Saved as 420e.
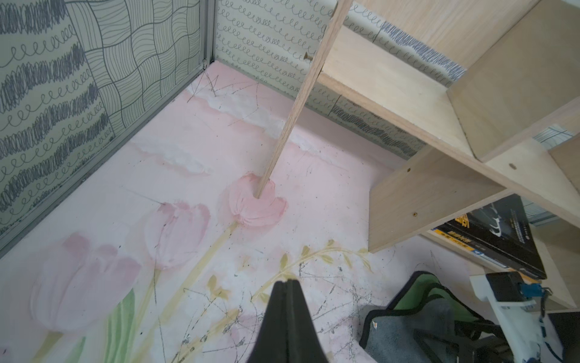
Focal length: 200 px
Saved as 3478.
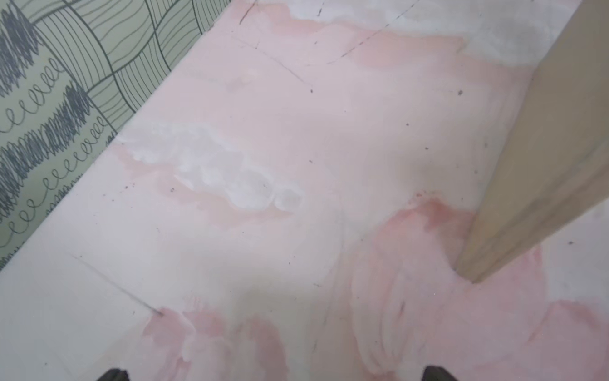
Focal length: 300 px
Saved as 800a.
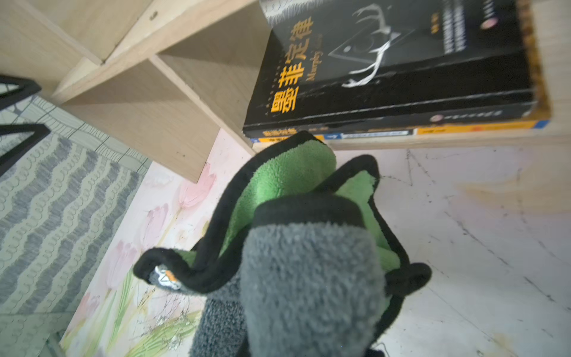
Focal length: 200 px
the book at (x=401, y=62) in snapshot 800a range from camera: 155 millimeters
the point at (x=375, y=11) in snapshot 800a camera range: 188 millimeters
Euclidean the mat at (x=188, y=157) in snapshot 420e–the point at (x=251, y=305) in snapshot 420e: 263 millimeters
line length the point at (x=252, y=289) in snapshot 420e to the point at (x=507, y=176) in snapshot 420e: 336 millimeters
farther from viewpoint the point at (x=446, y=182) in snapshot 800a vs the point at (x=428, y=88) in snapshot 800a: the point at (x=446, y=182) in snapshot 800a
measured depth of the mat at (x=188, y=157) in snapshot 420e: 383 millimeters
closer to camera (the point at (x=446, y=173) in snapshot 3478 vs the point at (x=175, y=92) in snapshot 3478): the point at (x=446, y=173) in snapshot 3478
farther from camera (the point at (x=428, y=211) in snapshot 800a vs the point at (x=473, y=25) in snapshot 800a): the point at (x=428, y=211) in snapshot 800a
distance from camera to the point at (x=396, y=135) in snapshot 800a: 152 millimeters
